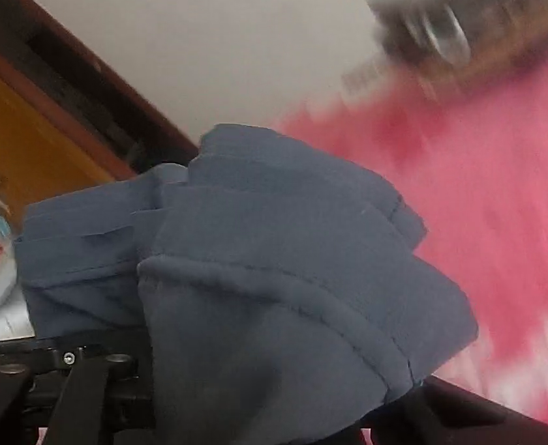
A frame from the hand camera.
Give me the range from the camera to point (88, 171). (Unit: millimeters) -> 2633 millimeters
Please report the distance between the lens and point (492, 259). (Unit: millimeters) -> 306 millimeters
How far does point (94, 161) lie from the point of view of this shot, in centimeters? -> 271.3 centimeters
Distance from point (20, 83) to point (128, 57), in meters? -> 1.023 meters
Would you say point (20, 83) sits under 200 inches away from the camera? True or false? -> true
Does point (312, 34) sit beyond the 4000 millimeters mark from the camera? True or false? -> false
